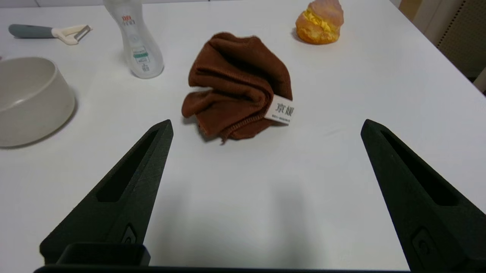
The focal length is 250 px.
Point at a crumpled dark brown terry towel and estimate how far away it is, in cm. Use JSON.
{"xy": [237, 87], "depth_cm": 24.9}
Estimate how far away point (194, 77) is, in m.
0.255
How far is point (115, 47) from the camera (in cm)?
43.9
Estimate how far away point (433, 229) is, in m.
0.075
